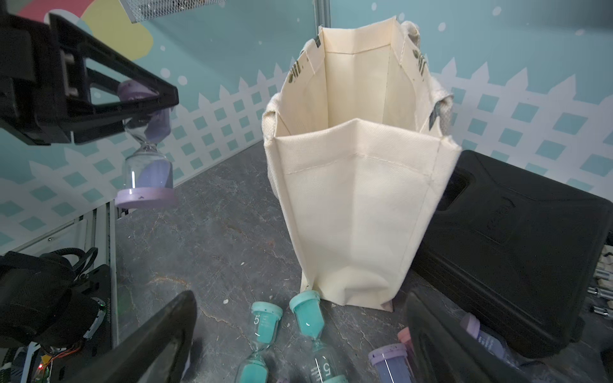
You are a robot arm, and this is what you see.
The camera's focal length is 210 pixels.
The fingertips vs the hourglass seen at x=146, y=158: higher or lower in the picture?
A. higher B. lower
B. lower
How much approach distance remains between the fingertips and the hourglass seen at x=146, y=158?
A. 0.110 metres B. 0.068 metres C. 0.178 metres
A. 0.110 metres
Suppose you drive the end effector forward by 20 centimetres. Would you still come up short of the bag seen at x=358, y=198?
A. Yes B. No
B. No
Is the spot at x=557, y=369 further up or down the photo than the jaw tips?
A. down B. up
A. down
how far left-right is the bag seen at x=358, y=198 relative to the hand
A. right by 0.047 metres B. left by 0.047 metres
A. right by 0.047 metres
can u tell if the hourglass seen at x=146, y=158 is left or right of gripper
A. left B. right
A. left
